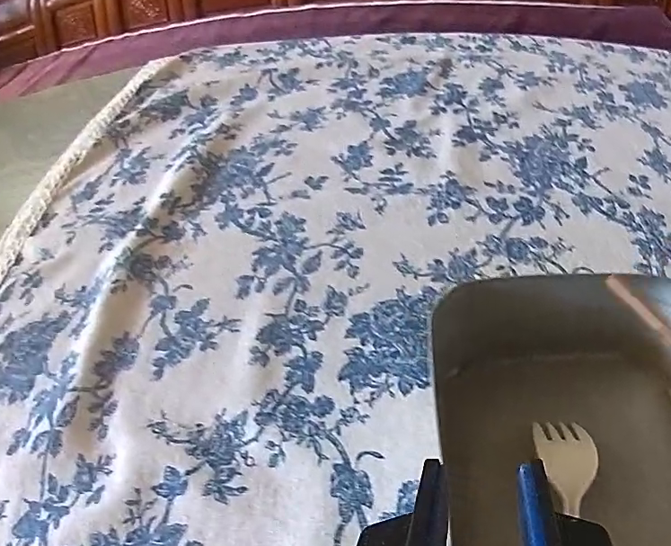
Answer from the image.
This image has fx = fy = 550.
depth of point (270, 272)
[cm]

approx. 32.7 cm

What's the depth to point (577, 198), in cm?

approx. 33.8 cm

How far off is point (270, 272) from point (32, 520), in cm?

approx. 19.4 cm

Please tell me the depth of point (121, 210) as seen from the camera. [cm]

approx. 40.6 cm

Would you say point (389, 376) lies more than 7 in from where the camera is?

yes

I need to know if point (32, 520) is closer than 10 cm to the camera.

no

